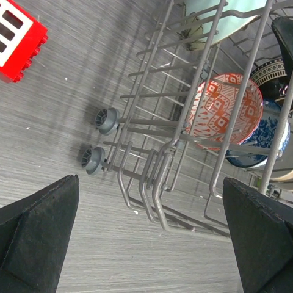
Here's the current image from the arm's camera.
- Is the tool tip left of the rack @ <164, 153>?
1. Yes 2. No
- 1.
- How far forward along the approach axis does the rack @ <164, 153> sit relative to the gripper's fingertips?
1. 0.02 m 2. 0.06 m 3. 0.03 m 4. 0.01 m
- 2.
